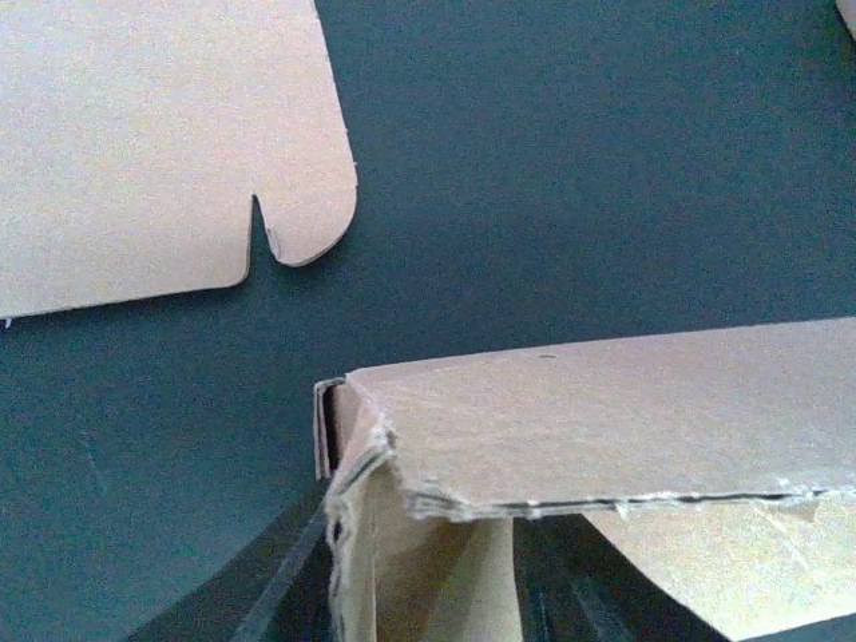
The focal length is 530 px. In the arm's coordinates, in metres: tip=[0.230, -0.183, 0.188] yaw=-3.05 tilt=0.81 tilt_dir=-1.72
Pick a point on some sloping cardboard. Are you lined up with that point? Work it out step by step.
Sloping cardboard: at (150, 114)
Where the gripper would land, going straight down: (345, 506)
Offset right in the image ~ -0.125 m
Offset up in the image ~ 0.210 m
Image right, in the arm's axes = (cos(yaw), sin(yaw)) = (cos(-3.05), sin(-3.05)) = (-0.996, -0.091)
Image up, in the arm's axes = (-sin(yaw), cos(yaw)) = (0.091, -0.996)
Move = offset right * image right + offset up * image up = -0.125 * (-0.996, -0.091) + 0.210 * (0.091, -0.996) = (0.144, -0.198) m
Goal = tip + move = (0.230, -0.183) + (0.144, -0.198) = (0.374, -0.381) m
Length of the move = sqrt(0.144**2 + (-0.198)**2) = 0.245 m
Lined up (within 0.02 m)? 0.245 >= 0.02, so no
